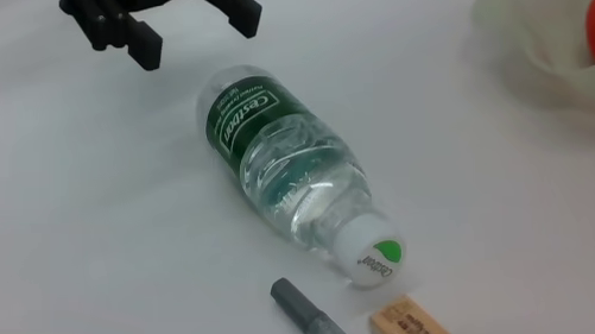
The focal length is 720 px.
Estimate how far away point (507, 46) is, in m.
0.51
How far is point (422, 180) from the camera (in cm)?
42.0
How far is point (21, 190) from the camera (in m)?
0.50
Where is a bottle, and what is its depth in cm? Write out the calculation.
Location: (301, 177)
Endpoints: (264, 216), (340, 139)
Size in the image = √((340 - 264)² + (216 - 139)²) = 108 px
Physical size ≈ 5.8 cm
Depth = focal length × physical size / size in the image = 720 × 5.8 / 108 = 38.7 cm
